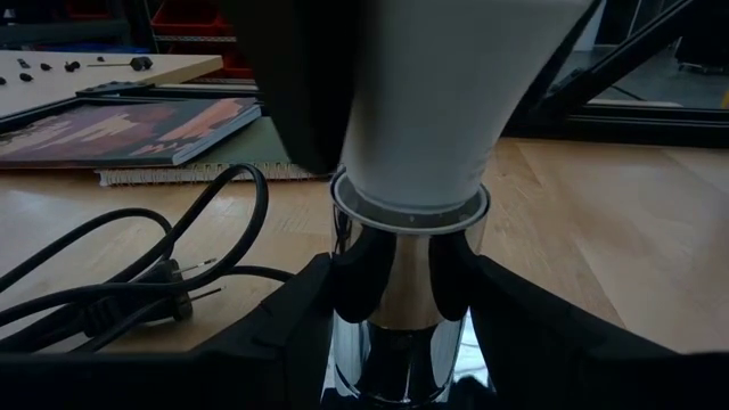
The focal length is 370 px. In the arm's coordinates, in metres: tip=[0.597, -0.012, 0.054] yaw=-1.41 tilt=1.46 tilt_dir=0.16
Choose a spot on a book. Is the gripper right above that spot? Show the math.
Book: pixel (157, 134)
Going straight down, the gripper lands at: (391, 391)
Gap right in the picture ~ -0.187 m
Gap up in the picture ~ 0.211 m
Picture right, in the arm's axes = (cos(yaw), sin(yaw)) = (cos(-1.41), sin(-1.41)) = (0.160, -0.987)
Picture up, in the arm's axes = (-sin(yaw), cos(yaw)) = (0.987, 0.160)
Move = gap right * picture right + gap up * picture up = -0.187 * (0.160, -0.987) + 0.211 * (0.987, 0.160) = (0.178, 0.218) m
Goal = tip + move = (0.597, -0.012) + (0.178, 0.218) = (0.775, 0.206) m
Length of the move = sqrt(0.178**2 + 0.218**2) = 0.281 m
Lined up (within 0.02 m)? 0.281 >= 0.02, so no
